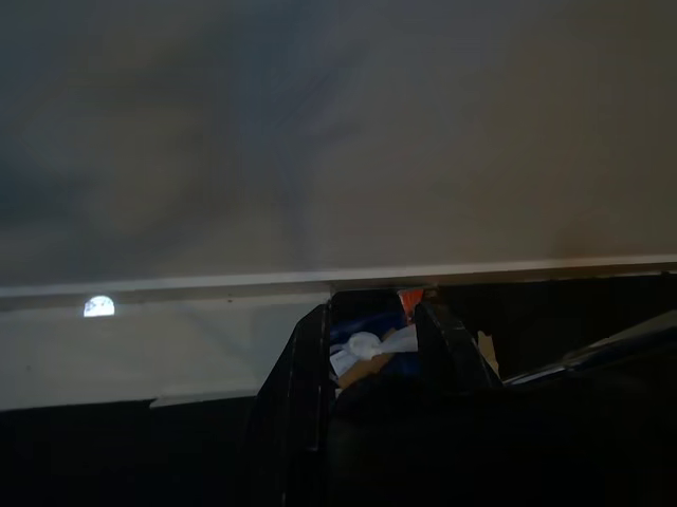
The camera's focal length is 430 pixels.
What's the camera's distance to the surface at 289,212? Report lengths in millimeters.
Close to 447 millimeters.
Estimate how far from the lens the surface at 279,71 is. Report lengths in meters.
0.265 meters, roughly.
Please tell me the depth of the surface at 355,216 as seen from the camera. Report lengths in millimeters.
Around 472 millimeters.
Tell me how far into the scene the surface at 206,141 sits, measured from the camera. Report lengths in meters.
About 0.322 meters from the camera.
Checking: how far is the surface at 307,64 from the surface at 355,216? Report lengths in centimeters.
My estimate is 22.5 centimeters.
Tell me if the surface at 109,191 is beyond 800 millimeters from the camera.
nope
